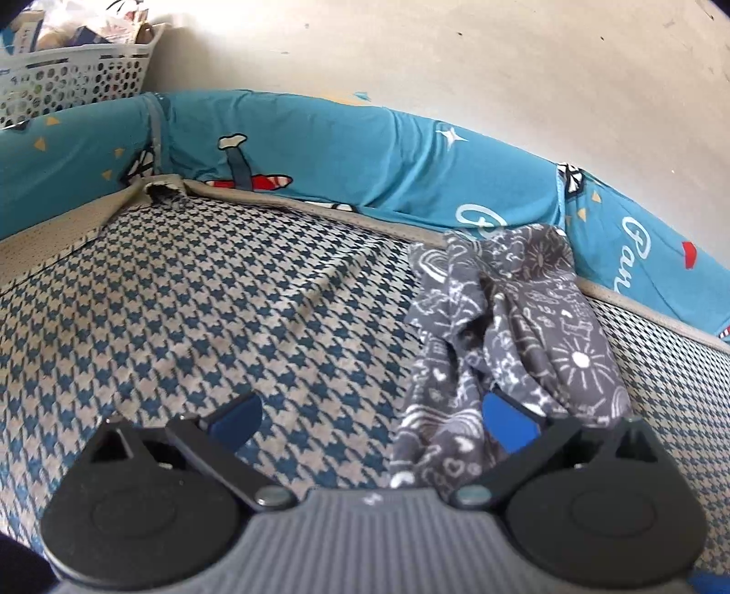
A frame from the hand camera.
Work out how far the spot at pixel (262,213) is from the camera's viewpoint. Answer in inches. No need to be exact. It's roughly 17 in from the lens.
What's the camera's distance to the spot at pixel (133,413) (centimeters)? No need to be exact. Its depth is about 17 cm.
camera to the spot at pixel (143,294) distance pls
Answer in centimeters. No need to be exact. 25 cm, roughly.
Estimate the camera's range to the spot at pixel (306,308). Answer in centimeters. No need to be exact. Somewhere near 29 cm.
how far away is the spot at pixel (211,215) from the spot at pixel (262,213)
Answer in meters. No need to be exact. My estimate is 0.07 m.
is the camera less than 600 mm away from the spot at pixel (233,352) Yes.
